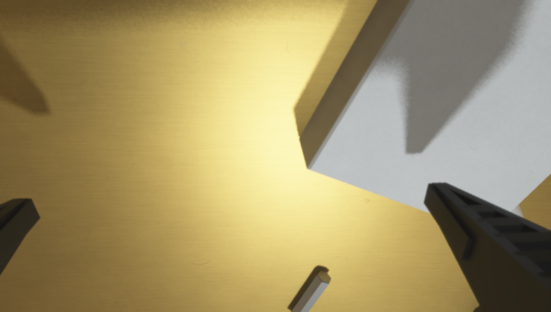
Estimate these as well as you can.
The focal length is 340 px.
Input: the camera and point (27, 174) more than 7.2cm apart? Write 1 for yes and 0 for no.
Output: 1
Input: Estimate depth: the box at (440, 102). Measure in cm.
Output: 9.7cm
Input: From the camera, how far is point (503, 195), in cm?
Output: 11.8cm
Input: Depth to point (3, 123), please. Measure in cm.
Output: 11.3cm
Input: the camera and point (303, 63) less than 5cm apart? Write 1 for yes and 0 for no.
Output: 0
